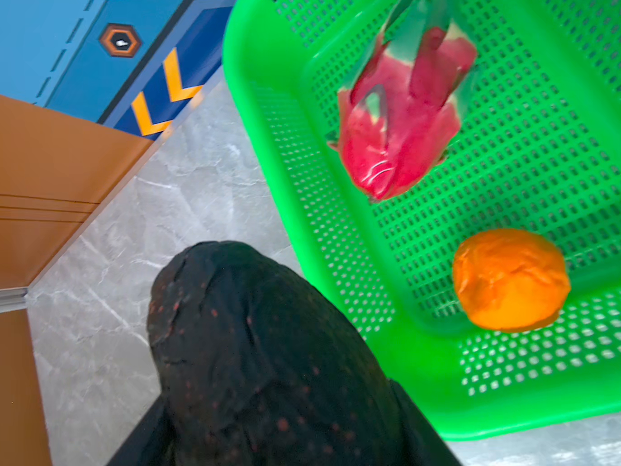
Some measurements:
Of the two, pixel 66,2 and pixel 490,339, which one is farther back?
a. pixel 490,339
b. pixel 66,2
b
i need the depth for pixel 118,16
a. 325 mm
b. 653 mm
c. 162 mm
a
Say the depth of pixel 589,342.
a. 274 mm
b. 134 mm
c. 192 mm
c
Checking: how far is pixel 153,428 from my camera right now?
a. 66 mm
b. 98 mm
a
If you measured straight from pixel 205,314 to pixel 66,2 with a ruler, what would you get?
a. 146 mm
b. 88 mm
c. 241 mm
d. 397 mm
d
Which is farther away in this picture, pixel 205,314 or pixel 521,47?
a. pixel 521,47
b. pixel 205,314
a
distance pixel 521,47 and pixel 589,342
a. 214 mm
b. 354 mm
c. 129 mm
a
